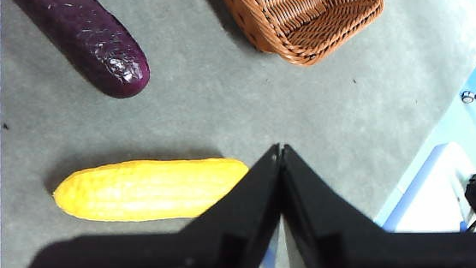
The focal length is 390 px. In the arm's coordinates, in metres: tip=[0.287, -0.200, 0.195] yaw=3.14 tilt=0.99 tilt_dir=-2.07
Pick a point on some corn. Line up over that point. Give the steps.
Corn: at (150, 189)
Where the gripper would land: (140, 212)
Offset right in the picture: about 0.002 m
Offset up in the picture: about 0.013 m
Picture right, in the arm's axes = (cos(yaw), sin(yaw)) = (cos(3.14), sin(3.14)) = (-1.000, 0.002)
Picture up, in the arm's axes = (-sin(yaw), cos(yaw)) = (-0.002, -1.000)
Move = offset right * picture right + offset up * picture up = 0.002 * (-1.000, 0.002) + 0.013 * (-0.002, -1.000) = (-0.002, -0.013) m
New position = tip + move = (0.287, -0.200) + (-0.002, -0.013) = (0.285, -0.213) m
Distance to move = sqrt((-0.002)^2 + (-0.013)^2) = 0.013 m
Lined up already (within 0.02 m)? 0.013 < 0.02, so yes
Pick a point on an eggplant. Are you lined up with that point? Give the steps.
Eggplant: at (73, 14)
Where the gripper would land: (140, 212)
Offset right in the picture: about -0.064 m
Offset up in the picture: about 0.117 m
Picture right, in the arm's axes = (cos(yaw), sin(yaw)) = (cos(3.14), sin(3.14)) = (-1.000, 0.002)
Picture up, in the arm's axes = (-sin(yaw), cos(yaw)) = (-0.002, -1.000)
Move = offset right * picture right + offset up * picture up = -0.064 * (-1.000, 0.002) + 0.117 * (-0.002, -1.000) = (0.064, -0.117) m
New position = tip + move = (0.287, -0.200) + (0.064, -0.117) = (0.351, -0.317) m
Distance to move = sqrt(0.064^2 + (-0.117)^2) = 0.133 m
Lined up (within 0.02 m)? 0.133 >= 0.02, so no
